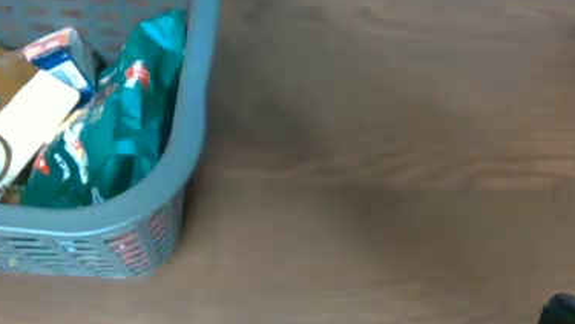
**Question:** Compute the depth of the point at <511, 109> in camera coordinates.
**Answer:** The point at <511, 109> lies at roughly 0.661 m from the camera.

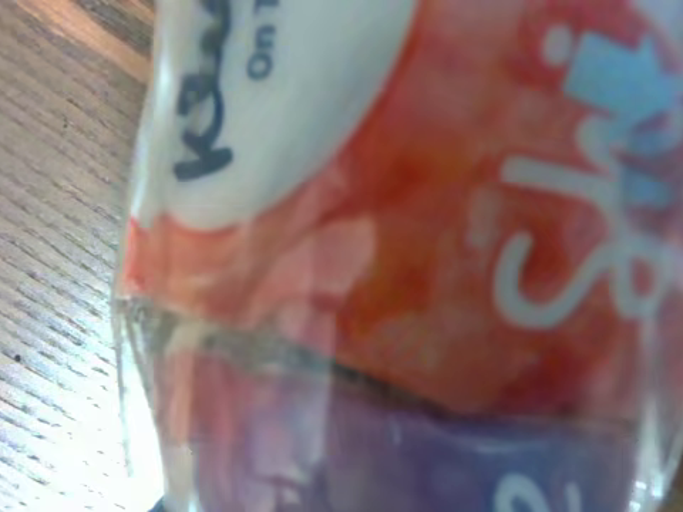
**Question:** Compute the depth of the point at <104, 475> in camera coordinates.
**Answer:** The point at <104, 475> lies at roughly 0.106 m from the camera.

